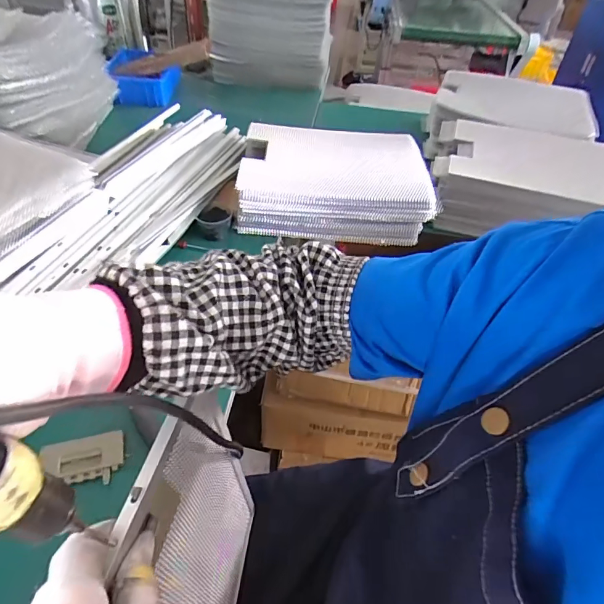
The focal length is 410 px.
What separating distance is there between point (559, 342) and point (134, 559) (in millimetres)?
265

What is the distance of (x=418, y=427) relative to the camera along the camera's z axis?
328 mm

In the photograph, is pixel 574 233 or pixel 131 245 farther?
pixel 131 245

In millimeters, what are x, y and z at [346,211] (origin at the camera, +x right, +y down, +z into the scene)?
(77, -157, 715)

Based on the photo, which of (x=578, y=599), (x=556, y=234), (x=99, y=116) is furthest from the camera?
(x=99, y=116)

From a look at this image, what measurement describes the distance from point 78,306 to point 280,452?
0.857 metres

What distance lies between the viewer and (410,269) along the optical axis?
30.0 centimetres

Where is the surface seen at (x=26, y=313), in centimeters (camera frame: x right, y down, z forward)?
(-12.6, 0.5, 18.8)

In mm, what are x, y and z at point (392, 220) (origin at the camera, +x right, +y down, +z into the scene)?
(161, -146, 732)

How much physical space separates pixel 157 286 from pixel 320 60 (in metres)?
1.074

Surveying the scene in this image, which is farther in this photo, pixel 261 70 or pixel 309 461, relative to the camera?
pixel 261 70

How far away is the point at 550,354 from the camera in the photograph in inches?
8.73

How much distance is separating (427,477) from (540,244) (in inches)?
6.31

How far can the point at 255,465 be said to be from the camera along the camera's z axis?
3.371ft

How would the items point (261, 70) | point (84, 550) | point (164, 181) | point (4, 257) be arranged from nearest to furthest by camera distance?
point (84, 550) < point (4, 257) < point (164, 181) < point (261, 70)

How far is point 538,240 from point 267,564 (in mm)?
453

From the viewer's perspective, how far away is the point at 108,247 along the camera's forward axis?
59.6cm

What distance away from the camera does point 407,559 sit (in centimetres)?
27.7

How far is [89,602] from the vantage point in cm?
18.3

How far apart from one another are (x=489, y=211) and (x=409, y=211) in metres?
0.149

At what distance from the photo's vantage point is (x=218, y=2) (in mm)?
995

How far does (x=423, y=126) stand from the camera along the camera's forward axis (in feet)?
3.684

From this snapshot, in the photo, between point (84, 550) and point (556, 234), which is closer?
point (84, 550)
